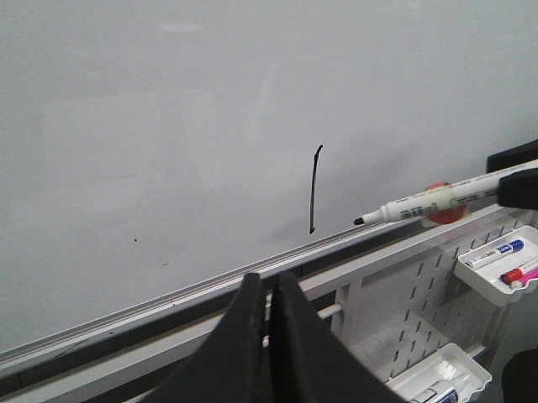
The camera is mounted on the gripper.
The fingertips would come level with the whiteboard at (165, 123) after a forward move of 17.4 cm.
Lining the jaws up with the whiteboard requires a translation of 6.6 cm left and 1.3 cm up.
The white marker at (455, 195) lies roughly 19.5 cm from the fingertips.
